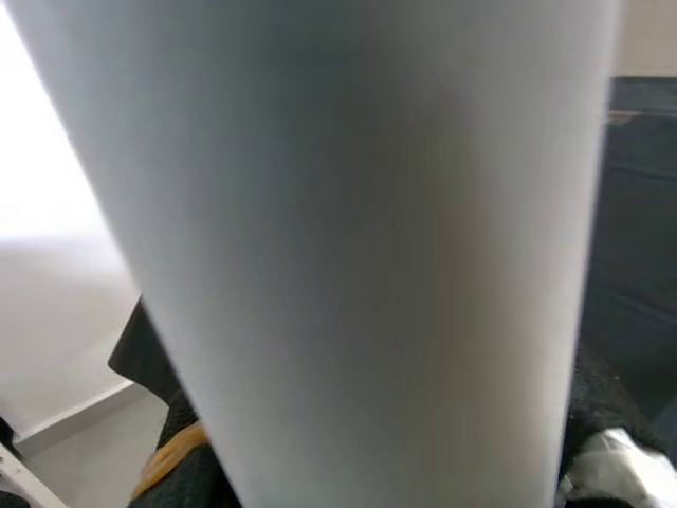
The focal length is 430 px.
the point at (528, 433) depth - 6.3 cm
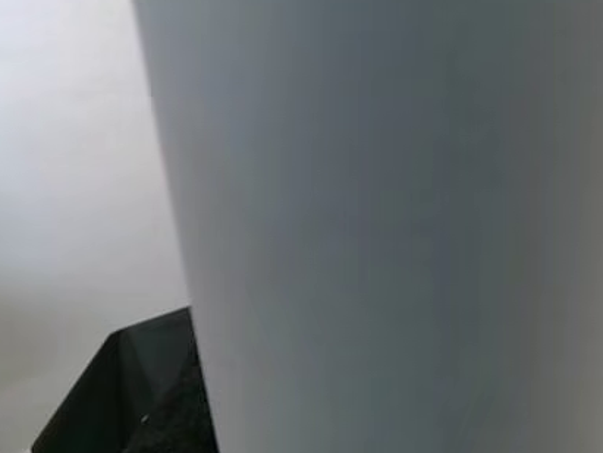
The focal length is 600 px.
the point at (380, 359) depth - 4.9 cm
